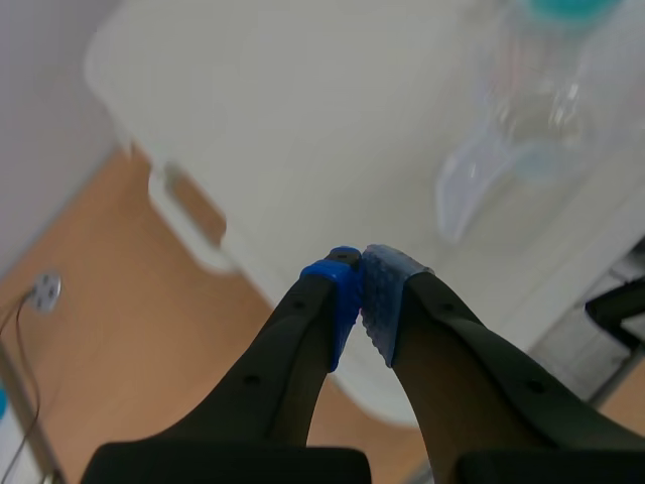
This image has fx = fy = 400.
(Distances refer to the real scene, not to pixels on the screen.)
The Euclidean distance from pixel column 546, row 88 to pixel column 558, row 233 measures 10.9 centimeters.
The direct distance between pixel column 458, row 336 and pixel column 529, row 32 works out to 30.8 centimeters.
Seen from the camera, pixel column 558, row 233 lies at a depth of 25.5 centimeters.
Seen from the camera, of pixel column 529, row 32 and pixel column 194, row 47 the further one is pixel column 194, row 47.
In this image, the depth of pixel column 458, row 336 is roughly 7.8 centimeters.
